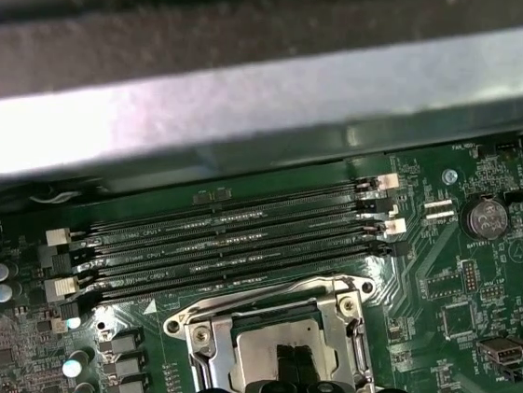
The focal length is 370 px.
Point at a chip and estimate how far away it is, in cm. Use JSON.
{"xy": [268, 337], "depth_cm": 16.8}
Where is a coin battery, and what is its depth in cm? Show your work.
Location: (484, 217)
Edge pixels: (462, 219), (509, 219)
Apparent size = 509 - 462 = 47 px
True size ≈ 2.4 cm
Distance = focal length * true size / apparent size = 370 * 2.4 / 47 = 18.9 cm
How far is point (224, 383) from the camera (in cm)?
16.6
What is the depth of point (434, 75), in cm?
2.8
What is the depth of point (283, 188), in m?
0.18
